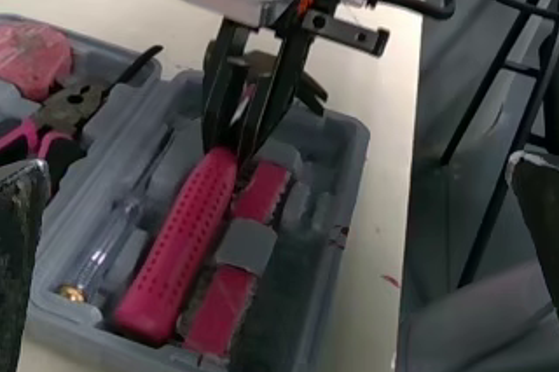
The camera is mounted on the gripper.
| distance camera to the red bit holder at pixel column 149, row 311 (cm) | 25.9 |
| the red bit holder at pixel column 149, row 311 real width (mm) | 21 |
